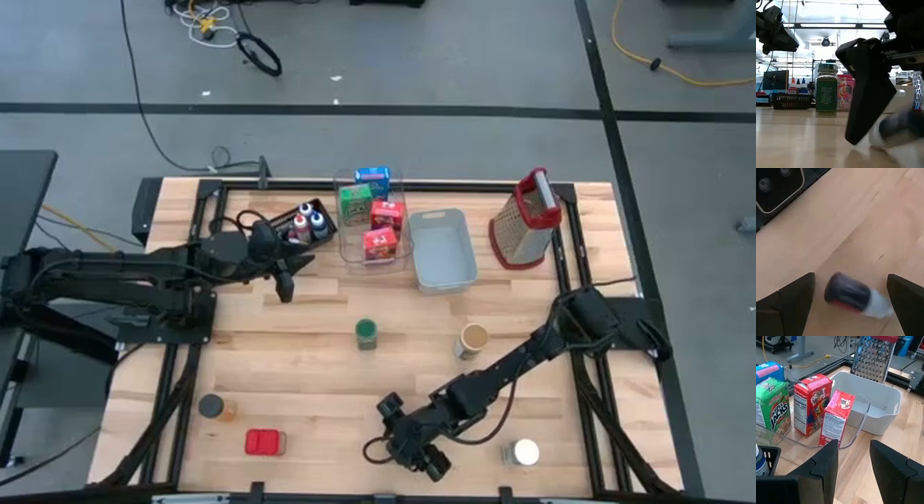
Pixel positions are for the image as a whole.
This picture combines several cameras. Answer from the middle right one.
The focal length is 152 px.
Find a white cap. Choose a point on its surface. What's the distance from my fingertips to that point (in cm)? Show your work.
Where the fingertips would meet: at (854, 278), depth ≈ 10.9 cm
White cap: at (878, 305), depth ≈ 10.0 cm
Ahead = object depth − fingertip depth = 10.0 − 10.9 = -0.9 cm
Right of the fingertips ≈ 1.5 cm
Down from the fingertips ≈ 1.7 cm
Distance = √(ahead² + right² + down²) = √((-0.9)² + 1.5² + 1.7²) = 2.4 cm
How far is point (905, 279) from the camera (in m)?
0.092
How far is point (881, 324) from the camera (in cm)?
10.2
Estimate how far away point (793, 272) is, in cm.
10.9
